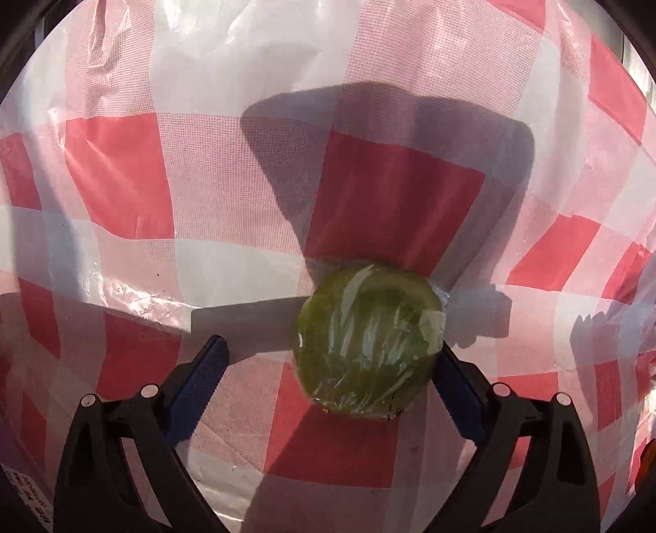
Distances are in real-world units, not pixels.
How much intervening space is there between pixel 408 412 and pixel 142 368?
141 mm

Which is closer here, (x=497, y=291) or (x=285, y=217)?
(x=285, y=217)

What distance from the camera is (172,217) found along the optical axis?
0.272 ft

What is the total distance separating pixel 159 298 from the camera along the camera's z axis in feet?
0.35

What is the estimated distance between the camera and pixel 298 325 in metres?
0.09

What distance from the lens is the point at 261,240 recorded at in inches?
3.63

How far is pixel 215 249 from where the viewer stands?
9.5 cm

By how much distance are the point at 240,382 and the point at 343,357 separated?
0.06 metres

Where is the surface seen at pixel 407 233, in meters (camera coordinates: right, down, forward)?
(0.029, -0.013, 0.087)

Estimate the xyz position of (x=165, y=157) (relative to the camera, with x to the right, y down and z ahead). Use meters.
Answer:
(-0.053, -0.037, 0.064)

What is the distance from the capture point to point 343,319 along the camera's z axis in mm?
86

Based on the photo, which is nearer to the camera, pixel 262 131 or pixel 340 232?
pixel 262 131

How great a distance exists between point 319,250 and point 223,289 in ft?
0.16

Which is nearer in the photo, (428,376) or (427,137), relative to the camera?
(427,137)

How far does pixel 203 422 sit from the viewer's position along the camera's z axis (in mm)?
94

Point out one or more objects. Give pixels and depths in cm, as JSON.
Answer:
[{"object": "red-and-white checked tablecloth", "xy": [123, 172], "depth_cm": 6.6}]

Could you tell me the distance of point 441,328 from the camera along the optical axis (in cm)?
9.0

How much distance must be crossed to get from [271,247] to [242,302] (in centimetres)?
3.4
